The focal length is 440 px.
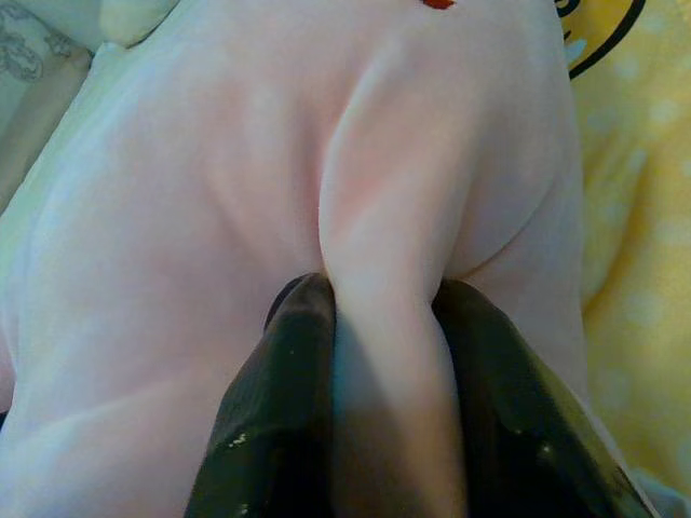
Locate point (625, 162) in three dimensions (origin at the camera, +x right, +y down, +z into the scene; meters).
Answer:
(0.091, -0.031, 0.142)

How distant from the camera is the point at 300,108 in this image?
0.11 meters

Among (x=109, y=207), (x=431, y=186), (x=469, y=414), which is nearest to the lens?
(x=469, y=414)

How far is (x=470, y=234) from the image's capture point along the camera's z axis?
0.10 m

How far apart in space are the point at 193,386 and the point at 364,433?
0.147ft

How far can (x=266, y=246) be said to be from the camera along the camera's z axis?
0.11 metres

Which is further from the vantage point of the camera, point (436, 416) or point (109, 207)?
point (109, 207)

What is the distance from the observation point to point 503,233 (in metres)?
0.11

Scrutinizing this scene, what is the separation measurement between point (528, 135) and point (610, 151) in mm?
56

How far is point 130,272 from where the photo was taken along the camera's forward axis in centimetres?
10.8

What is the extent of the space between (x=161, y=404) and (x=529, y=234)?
97mm

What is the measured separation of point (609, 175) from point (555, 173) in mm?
36

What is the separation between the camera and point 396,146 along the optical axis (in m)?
0.10

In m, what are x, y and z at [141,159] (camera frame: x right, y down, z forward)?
(-0.055, -0.026, 0.116)

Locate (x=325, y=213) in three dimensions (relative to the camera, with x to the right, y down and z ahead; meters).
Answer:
(-0.005, -0.009, 0.097)

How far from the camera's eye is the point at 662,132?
14.4 centimetres

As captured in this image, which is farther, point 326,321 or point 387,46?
point 387,46

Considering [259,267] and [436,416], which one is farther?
[259,267]

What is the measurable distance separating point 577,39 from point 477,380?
18.7 cm

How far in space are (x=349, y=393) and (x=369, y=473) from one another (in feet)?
0.04

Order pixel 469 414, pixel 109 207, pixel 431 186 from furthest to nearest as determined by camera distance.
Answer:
pixel 109 207 → pixel 431 186 → pixel 469 414

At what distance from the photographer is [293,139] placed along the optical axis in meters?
0.11

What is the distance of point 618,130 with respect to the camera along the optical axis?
14.9cm
